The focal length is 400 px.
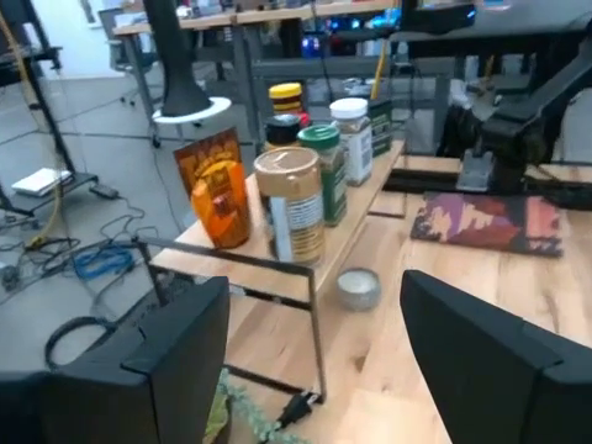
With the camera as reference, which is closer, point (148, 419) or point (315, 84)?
point (148, 419)

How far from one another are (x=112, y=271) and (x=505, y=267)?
6.199 ft

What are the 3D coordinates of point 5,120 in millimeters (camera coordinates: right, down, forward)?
(-3287, -1152, 4356)

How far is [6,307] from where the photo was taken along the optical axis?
6.056 feet

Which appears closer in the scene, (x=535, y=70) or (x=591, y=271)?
(x=591, y=271)

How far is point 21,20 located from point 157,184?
124.1 cm

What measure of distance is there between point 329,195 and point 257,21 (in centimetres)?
234.2

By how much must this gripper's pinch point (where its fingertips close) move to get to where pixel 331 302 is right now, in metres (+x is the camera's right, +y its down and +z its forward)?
(0.043, 0.093, 0.454)

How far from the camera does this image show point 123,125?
409.4cm

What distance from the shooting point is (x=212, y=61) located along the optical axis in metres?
3.37

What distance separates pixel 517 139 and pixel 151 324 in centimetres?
73.4

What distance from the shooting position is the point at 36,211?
2596 mm

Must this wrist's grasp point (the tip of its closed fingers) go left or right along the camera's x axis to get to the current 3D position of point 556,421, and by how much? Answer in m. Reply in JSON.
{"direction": "right", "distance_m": 0.031}

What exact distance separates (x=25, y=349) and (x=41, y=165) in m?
2.04

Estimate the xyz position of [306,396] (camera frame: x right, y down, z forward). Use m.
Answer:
(0.011, 0.187, 0.425)

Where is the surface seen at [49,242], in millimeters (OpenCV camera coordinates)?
(-1483, 123, 2331)

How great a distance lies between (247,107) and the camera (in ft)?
9.47

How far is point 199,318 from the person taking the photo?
80 mm

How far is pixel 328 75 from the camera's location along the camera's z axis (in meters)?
2.42

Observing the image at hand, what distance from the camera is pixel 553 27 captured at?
89.2cm

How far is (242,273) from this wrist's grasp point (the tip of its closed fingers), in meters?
0.30

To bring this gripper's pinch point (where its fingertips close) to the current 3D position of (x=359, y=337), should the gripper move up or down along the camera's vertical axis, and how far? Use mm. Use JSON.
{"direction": "down", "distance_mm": 125}

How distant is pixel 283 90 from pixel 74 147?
3.83m

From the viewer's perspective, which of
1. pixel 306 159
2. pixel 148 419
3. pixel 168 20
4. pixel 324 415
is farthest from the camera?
pixel 168 20

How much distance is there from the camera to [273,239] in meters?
0.38

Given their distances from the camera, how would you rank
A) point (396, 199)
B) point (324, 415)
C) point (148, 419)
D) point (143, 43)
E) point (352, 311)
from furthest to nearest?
point (143, 43) → point (396, 199) → point (352, 311) → point (324, 415) → point (148, 419)

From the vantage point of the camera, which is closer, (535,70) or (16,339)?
(535,70)
